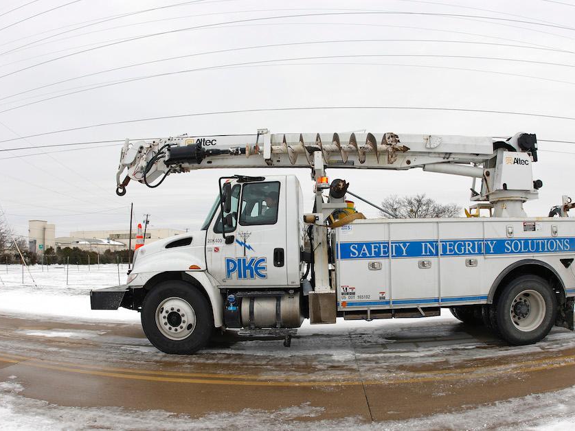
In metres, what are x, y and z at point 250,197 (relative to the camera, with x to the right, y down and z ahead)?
(-0.54, -0.27, 6.56)

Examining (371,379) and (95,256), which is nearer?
(371,379)

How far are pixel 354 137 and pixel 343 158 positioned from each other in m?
0.39

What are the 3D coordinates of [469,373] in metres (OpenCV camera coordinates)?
(2.21, 1.92, 5.17)

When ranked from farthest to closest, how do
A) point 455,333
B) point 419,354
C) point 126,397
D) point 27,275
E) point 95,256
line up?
point 95,256, point 27,275, point 455,333, point 419,354, point 126,397

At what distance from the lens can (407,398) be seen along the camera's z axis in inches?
173

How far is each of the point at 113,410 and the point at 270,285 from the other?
2.68 metres

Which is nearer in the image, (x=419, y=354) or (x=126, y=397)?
(x=126, y=397)

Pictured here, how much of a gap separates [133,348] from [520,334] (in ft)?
19.6

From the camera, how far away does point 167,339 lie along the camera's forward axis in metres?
6.51

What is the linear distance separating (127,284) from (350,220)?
352cm

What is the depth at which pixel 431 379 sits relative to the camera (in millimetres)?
4979

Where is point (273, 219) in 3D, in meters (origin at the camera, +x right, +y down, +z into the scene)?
(-0.19, 0.06, 6.44)

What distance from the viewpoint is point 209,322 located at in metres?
6.43

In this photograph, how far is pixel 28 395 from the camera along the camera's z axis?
492cm

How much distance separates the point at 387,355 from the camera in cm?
612

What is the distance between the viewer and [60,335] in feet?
27.1

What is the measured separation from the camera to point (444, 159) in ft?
24.6

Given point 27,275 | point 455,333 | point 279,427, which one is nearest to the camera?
point 279,427

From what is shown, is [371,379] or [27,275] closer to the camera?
[371,379]

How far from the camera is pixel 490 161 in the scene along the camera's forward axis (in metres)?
7.54

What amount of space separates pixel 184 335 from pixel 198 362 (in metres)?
0.55

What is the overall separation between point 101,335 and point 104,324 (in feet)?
4.23
